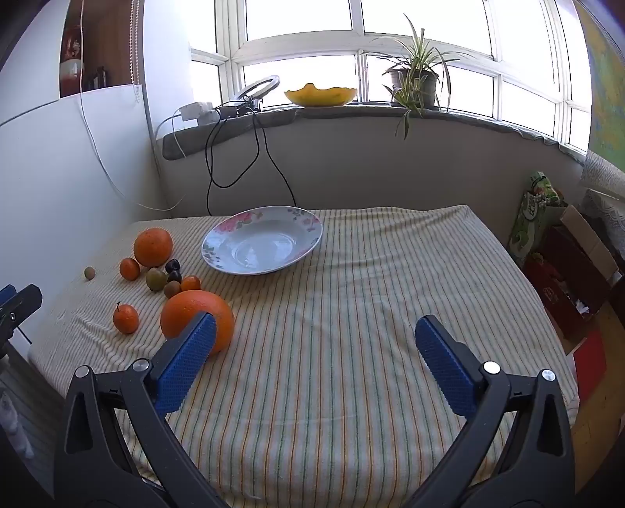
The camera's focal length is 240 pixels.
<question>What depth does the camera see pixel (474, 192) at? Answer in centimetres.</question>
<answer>57.1 cm.</answer>
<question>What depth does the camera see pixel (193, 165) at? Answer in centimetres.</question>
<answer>59.0 cm.</answer>
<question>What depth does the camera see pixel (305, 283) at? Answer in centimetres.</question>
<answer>28.6 cm.</answer>
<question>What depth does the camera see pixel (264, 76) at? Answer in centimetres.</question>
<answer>105.8 cm.</answer>
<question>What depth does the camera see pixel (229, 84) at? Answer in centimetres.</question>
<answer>103.1 cm.</answer>
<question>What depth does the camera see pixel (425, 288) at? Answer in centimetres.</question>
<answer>25.8 cm.</answer>
